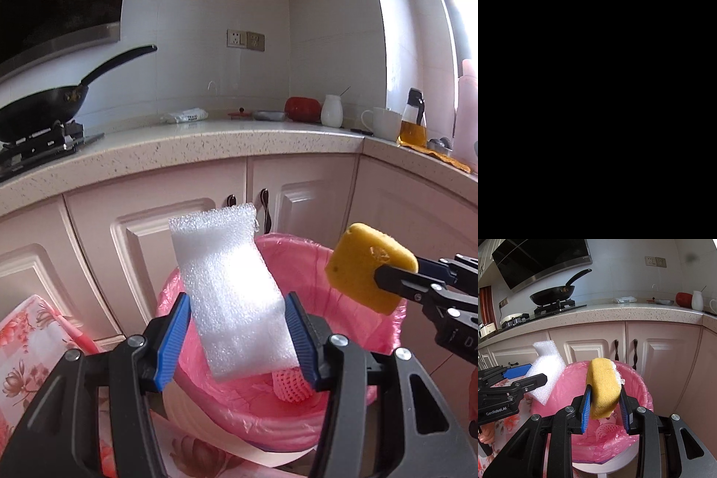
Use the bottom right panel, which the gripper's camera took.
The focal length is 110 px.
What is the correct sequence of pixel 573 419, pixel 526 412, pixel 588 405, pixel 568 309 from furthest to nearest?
pixel 568 309 > pixel 526 412 > pixel 588 405 > pixel 573 419

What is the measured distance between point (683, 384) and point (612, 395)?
0.49 m

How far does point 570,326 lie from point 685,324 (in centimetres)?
39.3

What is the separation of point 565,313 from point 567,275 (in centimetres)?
68.5

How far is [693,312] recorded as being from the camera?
23.8 centimetres

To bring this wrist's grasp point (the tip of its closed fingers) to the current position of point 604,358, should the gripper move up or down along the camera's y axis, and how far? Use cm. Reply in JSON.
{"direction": "up", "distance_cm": 3.8}

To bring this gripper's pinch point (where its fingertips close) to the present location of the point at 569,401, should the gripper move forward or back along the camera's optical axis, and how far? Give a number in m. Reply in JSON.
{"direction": "forward", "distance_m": 0.185}

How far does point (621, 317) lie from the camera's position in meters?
0.31

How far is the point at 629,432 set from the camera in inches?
2.51

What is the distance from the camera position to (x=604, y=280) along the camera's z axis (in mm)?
732

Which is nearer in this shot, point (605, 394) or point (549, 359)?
point (605, 394)

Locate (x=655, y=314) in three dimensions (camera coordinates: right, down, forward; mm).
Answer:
(165, -128, 278)

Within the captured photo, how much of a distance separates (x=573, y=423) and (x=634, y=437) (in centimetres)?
10.8

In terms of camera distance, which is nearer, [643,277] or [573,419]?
[573,419]

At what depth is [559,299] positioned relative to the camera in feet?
1.88

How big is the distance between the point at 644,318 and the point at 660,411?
52.5cm

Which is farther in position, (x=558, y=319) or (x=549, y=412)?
(x=558, y=319)

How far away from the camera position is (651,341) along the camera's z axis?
0.35 m

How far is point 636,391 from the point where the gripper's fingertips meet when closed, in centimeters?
12.8

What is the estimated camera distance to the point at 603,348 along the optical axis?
0.41 meters

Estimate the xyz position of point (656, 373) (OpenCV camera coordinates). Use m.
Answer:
(0.236, 0.060, 0.407)

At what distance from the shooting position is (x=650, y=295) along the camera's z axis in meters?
0.71

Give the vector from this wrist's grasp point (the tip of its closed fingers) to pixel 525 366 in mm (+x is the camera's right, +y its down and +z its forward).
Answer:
(-139, -25, 46)

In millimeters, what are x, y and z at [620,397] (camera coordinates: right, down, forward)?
(22, 37, 102)

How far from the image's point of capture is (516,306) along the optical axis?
0.97m

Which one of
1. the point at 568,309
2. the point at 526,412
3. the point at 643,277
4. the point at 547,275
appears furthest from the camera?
the point at 547,275

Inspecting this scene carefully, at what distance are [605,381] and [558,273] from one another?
3.493 feet
